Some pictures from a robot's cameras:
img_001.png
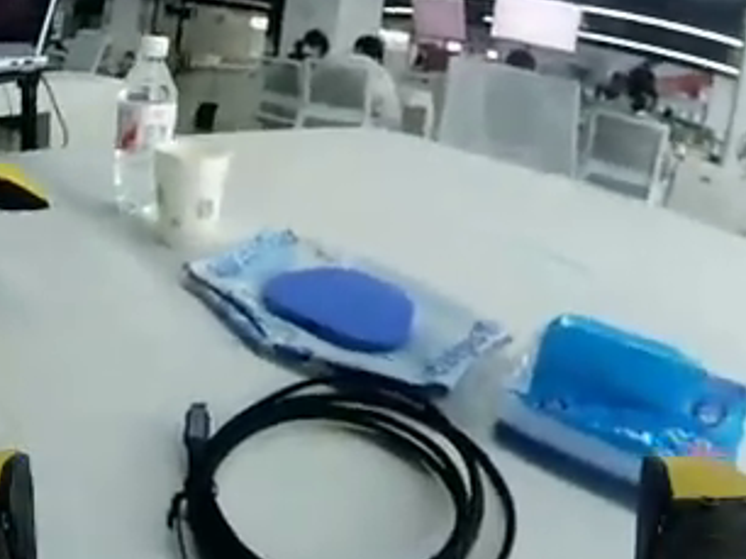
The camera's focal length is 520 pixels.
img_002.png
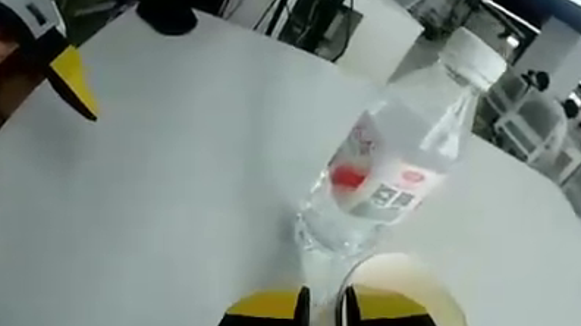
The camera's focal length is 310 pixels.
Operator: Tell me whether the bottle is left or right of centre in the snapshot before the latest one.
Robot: Left.
